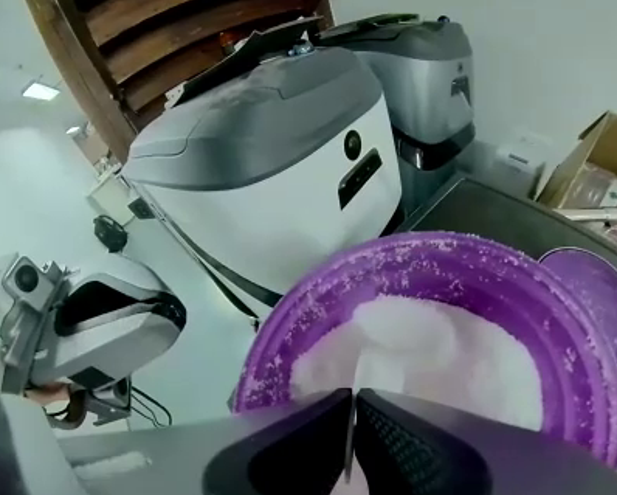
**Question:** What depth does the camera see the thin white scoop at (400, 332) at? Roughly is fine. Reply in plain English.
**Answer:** 0.14 m.

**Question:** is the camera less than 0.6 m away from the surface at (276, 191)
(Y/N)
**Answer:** Y

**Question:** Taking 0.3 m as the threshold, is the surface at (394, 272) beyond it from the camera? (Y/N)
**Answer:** N

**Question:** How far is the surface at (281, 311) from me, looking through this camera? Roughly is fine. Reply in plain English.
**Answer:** The camera is 0.11 m from the surface at (281, 311).

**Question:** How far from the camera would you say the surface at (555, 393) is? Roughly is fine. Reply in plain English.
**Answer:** Approximately 0.07 m.

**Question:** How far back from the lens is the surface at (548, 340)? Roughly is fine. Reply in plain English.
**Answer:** Maybe 0.08 m.

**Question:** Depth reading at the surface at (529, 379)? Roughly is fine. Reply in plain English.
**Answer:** 0.08 m.

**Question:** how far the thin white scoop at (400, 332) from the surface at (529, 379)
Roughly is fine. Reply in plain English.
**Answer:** I get 0.09 m.

